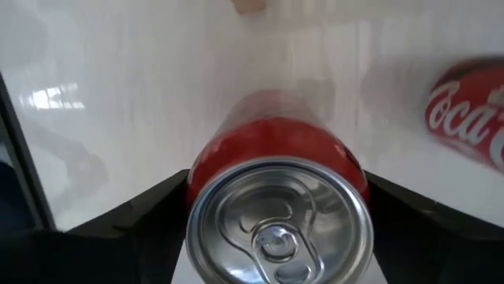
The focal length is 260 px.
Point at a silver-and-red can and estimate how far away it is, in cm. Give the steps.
Pixel: (280, 228)
Edges: (189, 186), (367, 186)
Size in the image = 367 - 189 = 178 px
Physical size ≈ 5.6 cm
Depth = focal length · physical size / size in the image = 260 · 5.6 / 178 = 8.2 cm
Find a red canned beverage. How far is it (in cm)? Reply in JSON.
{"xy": [465, 110], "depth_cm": 13.9}
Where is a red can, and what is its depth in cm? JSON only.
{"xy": [272, 127], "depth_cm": 8.0}
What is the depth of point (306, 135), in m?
0.078
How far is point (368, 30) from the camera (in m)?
0.168
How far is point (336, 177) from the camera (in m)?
0.073
